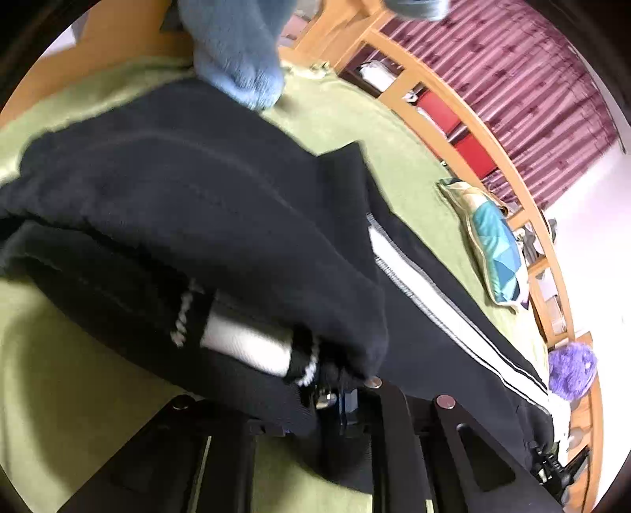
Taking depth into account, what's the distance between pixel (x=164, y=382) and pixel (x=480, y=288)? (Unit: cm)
Approximately 46.3 cm.
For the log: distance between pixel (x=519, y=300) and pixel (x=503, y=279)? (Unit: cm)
Approximately 15.6 cm.
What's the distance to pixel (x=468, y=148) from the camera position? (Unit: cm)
Approximately 139.2 cm.
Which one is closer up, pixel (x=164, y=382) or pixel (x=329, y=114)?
Pixel (x=164, y=382).
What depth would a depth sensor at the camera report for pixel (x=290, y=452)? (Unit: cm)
Approximately 8.9 cm.
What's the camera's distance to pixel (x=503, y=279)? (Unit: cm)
Approximately 35.6 cm.
